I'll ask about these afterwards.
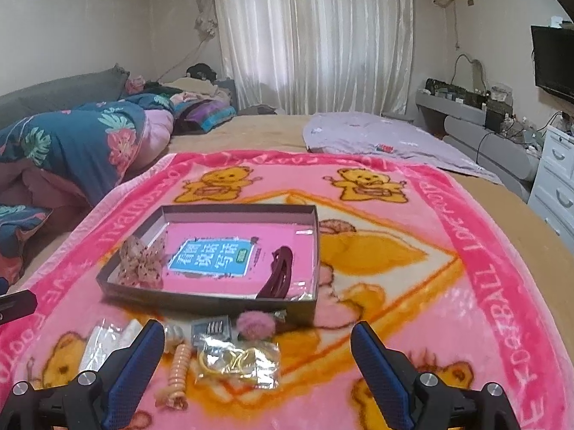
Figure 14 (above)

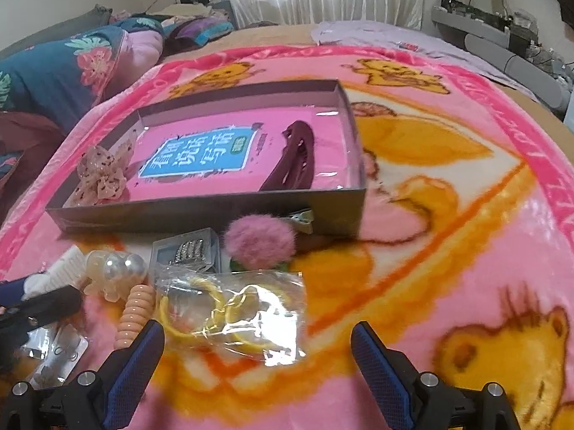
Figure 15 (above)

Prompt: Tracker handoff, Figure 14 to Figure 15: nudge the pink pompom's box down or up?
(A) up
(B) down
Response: (A) up

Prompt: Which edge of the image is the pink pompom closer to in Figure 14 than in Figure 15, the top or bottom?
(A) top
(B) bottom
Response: (B) bottom

